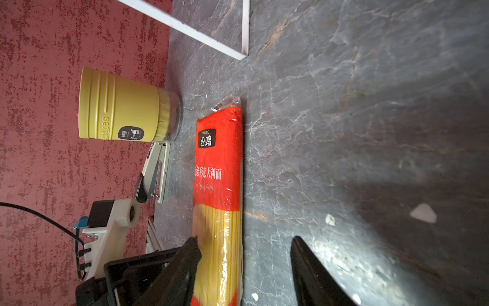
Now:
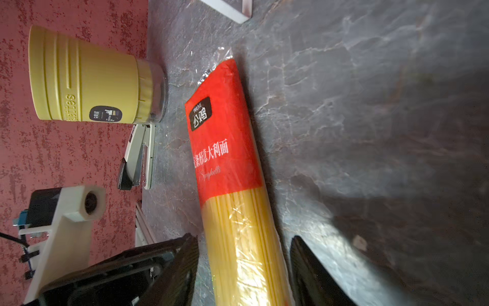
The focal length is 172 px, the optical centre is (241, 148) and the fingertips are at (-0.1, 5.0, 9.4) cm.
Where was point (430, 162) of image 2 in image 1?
[368, 150]
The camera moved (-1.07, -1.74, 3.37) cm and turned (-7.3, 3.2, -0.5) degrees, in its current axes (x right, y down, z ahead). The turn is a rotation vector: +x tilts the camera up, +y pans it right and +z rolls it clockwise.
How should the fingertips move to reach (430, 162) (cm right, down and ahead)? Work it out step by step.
In image 1: (368, 150)
Lens distortion: small
Corrected for the turn = (368, 150) rotated by (7.3, -3.2, 0.5) degrees = (355, 129)
Disparity in x = 355 - 430 = -75 px
Pixels from centre = 355 - 241 = 114 px
Depth = (focal length * move right - pixels from centre * move ahead) / disparity = (172 * (-1.07) - 114 * 3.37) / (-75) = (-184.04 - 384.18) / (-75) = -568.22 / (-75) = 7.6 cm
Right of the camera = (x - centre x) * depth / focal length = (430 - 241) * 7.6 / 172 = 8.4 cm
Down from the camera = (y - centre y) * depth / focal length = (162 - 148) * 7.6 / 172 = 0.6 cm
Offset = (right, down, depth) - fingertips = (8.4, 0.6, 7.6) - (-0.1, 5.0, 9.4) = (8.5, -4.4, -1.8) cm
If I closed now, would that point be between the fingertips? no
